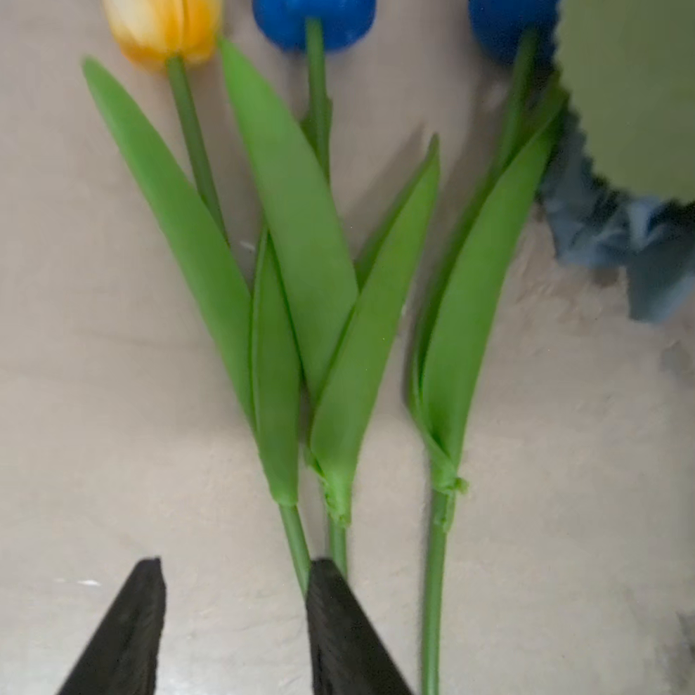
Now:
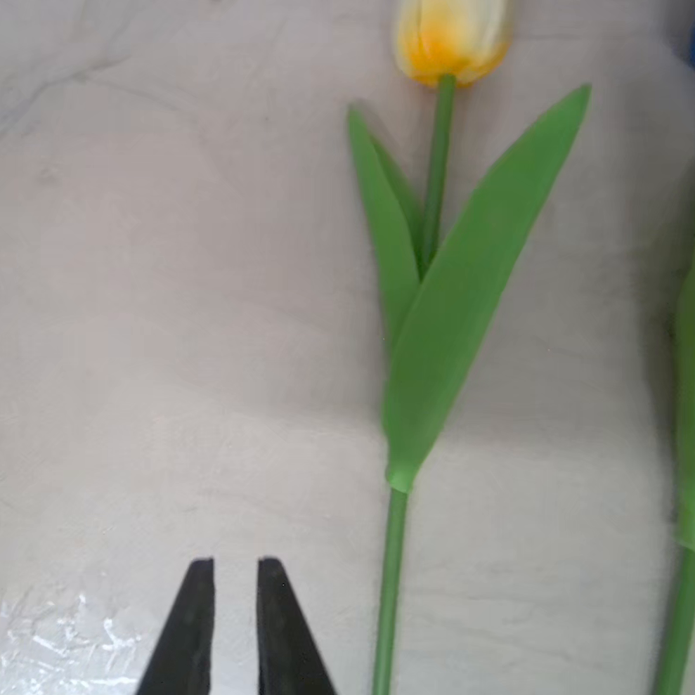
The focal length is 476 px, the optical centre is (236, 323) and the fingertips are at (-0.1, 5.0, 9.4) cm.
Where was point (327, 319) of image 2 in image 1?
[61, 368]
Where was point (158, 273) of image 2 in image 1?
out of view
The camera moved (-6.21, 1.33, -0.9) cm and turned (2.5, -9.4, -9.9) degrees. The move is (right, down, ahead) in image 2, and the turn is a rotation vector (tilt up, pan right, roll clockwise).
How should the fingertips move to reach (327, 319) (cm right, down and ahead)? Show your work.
In image 1: (61, 368)
Lens distortion: small
Without the rotation = (61, 368) rotated by (-2.5, 9.4, 9.9) degrees = (138, 363)
Shift in x = 138 − 327 = -189 px
Pixels from centre = 138 − 236 = -98 px
Depth = (focal length × move right − pixels from centre × move ahead) ÷ shift = (476 × (-6.21) − (-98) × (-0.9)) ÷ (-189) = (-2955.96 − 88.2) ÷ (-189) = -3044.16 ÷ (-189) = 16.1 cm
Right of the camera = (x − centre x) × depth ÷ focal length = (327 − 236) × 16.1 ÷ 476 = 3.1 cm
Down from the camera = (y − centre y) × depth ÷ focal length = (319 − 323) × 16.1 ÷ 476 = -0.1 cm
Offset = (right, down, depth) − fingertips = (3.1, -0.1, 16.1) − (-0.1, 5.0, 9.4) = (3.2, -5.1, 6.7) cm
Between the fingers? no
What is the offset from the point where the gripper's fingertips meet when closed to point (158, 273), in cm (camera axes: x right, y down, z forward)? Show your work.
In image 1: out of view, so can't triangulate
Depth ≈ 17.3 cm
Right of the camera = (x − centre x) × depth ÷ focal length = (158 − 236) × 17.3 ÷ 476 = -2.8 cm
Down from the camera = (y − centre y) × depth ÷ focal length = (273 − 323) × 17.3 ÷ 476 = -1.8 cm
Offset = (right, down, depth) − fingertips = (-2.8, -1.8, 17.3) − (-0.1, 5.0, 9.4) = (-2.7, -6.8, 7.9) cm
Between the fingers? no
